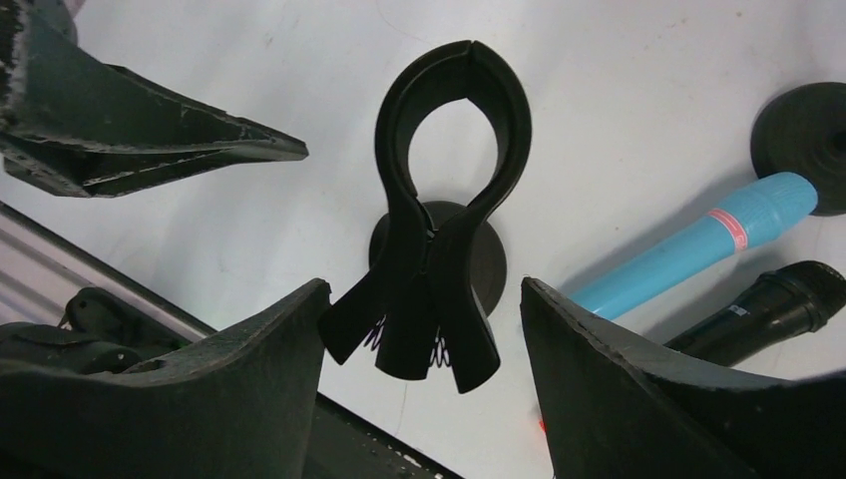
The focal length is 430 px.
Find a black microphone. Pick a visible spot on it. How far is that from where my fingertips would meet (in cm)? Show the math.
Where the fingertips would meet: pixel (425, 290), depth ≈ 14.9 cm
Black microphone: pixel (785, 306), depth ≈ 30.2 cm
Ahead = object depth - fingertip depth = 30.2 - 14.9 = 15.3 cm
Right of the fingertips ≈ 25.7 cm
Down from the fingertips ≈ 3.0 cm
Distance = sqrt(ahead^2 + right^2 + down^2) = sqrt(15.3^2 + 25.7^2 + 3.0^2) = 30.1 cm
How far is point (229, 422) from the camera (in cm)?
7.5
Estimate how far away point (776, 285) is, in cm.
31.0
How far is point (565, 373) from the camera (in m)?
0.107
